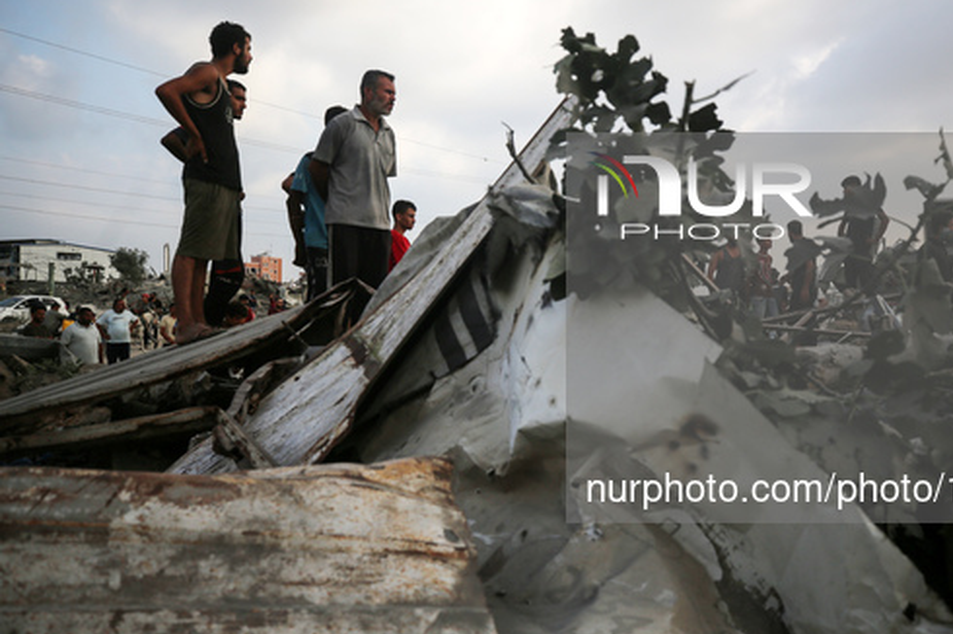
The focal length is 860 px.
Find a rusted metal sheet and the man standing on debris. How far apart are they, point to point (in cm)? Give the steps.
Rusted metal sheet: pixel (368, 345), depth ~ 359.9 cm
Man standing on debris: pixel (207, 174), depth ~ 472.9 cm
Difference in the image plane ~ 147.6 cm
Depth difference = 472.9 - 359.9 = 113.0 cm
Total distance = sqrt(difference in the image plane**2 + depth difference**2) = sqrt(147.6**2 + 113.0**2) = 185.9 cm
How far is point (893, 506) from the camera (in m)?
2.520
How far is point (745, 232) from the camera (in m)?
2.926
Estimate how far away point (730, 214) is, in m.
2.927
